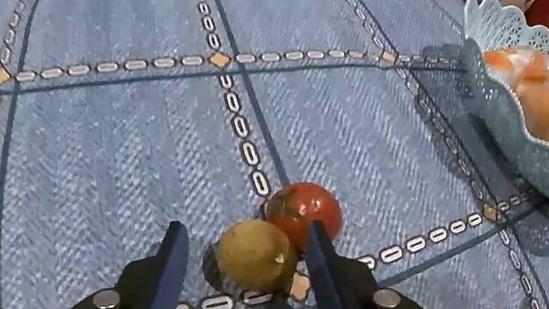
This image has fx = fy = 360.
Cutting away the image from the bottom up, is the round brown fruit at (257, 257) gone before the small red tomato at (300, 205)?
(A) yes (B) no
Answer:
A
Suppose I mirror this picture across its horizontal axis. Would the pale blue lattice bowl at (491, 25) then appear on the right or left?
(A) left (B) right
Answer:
B
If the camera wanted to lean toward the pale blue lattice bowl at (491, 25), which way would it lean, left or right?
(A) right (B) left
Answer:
A
